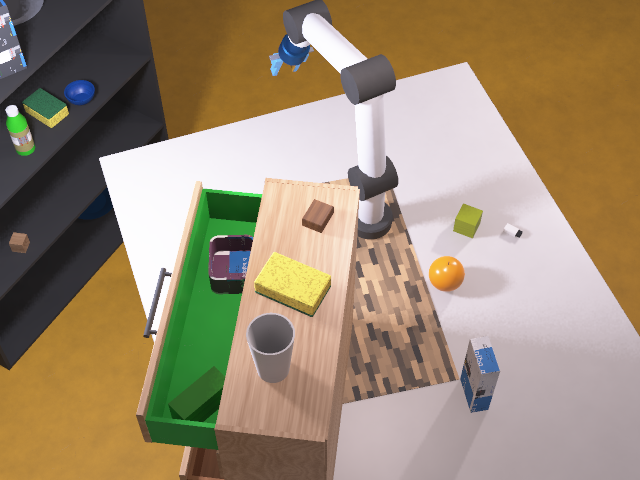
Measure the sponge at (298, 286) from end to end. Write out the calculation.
True size ≈ 11.7 cm
Endpoints: (262, 270), (324, 297)
Apparent size = √((324 − 262)² + (297 − 270)²) = 68 px
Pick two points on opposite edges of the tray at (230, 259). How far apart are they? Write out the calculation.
True size ≈ 11.3 cm
Endpoints: (229, 293), (231, 235)
Apparent size = √((231 − 229)² + (293 − 235)²) = 58 px
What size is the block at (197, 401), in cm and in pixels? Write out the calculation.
True size ≈ 9.8 cm
Endpoints: (178, 418), (224, 380)
Apparent size = √((224 − 178)² + (418 − 380)²) = 60 px
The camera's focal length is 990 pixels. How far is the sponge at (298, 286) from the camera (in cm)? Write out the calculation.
Depth = focal length × true size ÷ apparent size = 990 × 11.7 ÷ 68 = 170.3 cm
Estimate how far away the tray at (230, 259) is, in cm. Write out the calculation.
Depth = focal length × true size ÷ apparent size = 990 × 11.3 ÷ 58 = 192.9 cm
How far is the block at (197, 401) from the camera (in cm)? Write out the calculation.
Depth = focal length × true size ÷ apparent size = 990 × 9.8 ÷ 60 = 161.7 cm
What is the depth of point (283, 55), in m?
2.42
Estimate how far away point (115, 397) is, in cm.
292.8
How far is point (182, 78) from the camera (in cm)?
369.3
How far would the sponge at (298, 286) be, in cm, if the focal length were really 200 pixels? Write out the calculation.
Depth = focal length × true size ÷ apparent size = 200 × 11.7 ÷ 68 = 34.4 cm
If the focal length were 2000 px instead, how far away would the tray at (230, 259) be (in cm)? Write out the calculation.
Depth = focal length × true size ÷ apparent size = 2000 × 11.3 ÷ 58 = 389.7 cm
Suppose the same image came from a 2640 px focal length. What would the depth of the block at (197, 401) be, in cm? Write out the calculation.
Depth = focal length × true size ÷ apparent size = 2640 × 9.8 ÷ 60 = 431.2 cm
